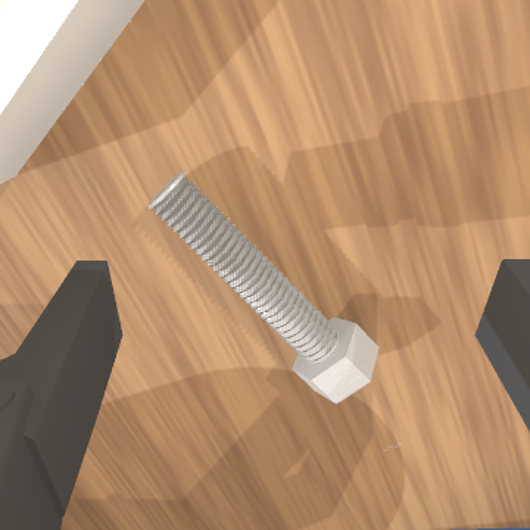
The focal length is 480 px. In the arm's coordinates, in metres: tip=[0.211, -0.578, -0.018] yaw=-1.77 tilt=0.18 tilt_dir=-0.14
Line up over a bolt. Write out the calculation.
Bolt: at (271, 295)
Spot straight below the gripper: (289, 239)
Offset right in the image ≈ -0.005 m
Offset up in the image ≈ -0.009 m
Image right, in the arm's axes = (cos(yaw), sin(yaw)) = (cos(-1.77), sin(-1.77)) = (-0.198, -0.980)
Image up, in the arm's axes = (-sin(yaw), cos(yaw)) = (0.980, -0.198)
Move = offset right × image right + offset up × image up = -0.005 × (-0.198, -0.980) + (-0.009) × (0.980, -0.198) = (-0.008, 0.007) m
New position = tip + move = (0.211, -0.578) + (-0.008, 0.007) = (0.203, -0.571) m
Distance to move = √((-0.008)² + 0.007²) = 0.011 m
Lined up before moving (within 0.02 m)? 0.011 < 0.02, so yes
